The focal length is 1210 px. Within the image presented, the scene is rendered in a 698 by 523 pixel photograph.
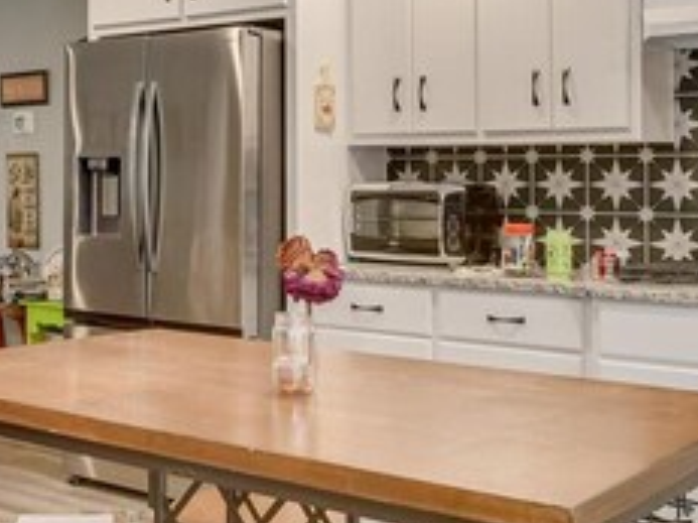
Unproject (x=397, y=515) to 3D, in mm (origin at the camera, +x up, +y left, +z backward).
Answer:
(-284, -49, -1442)

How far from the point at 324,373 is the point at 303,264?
0.66 feet

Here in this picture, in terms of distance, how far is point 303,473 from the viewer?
4.90ft

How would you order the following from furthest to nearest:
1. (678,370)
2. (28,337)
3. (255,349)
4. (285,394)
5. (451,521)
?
(28,337)
(678,370)
(255,349)
(285,394)
(451,521)

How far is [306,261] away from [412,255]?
2.21 m

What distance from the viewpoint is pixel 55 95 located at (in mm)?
5817

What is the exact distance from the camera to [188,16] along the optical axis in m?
4.57

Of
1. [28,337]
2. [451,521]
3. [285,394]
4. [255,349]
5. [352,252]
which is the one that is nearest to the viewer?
[451,521]

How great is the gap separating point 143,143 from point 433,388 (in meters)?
2.70

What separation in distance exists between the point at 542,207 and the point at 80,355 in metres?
2.52

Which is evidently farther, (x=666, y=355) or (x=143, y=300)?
(x=143, y=300)

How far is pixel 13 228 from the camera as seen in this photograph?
19.7 ft

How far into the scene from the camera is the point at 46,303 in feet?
17.5

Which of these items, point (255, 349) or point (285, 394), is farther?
point (255, 349)

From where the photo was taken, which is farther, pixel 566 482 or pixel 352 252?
pixel 352 252

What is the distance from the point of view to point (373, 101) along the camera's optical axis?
445 cm

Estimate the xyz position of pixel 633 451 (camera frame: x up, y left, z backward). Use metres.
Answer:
(-0.22, -0.34, -1.57)

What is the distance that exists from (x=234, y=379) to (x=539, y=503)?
83cm

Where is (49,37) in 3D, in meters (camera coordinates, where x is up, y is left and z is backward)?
(1.11, 1.49, -5.83)

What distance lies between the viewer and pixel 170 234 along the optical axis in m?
4.46

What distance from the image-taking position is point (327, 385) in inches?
80.1

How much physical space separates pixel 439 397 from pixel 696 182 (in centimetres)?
248

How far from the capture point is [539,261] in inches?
174
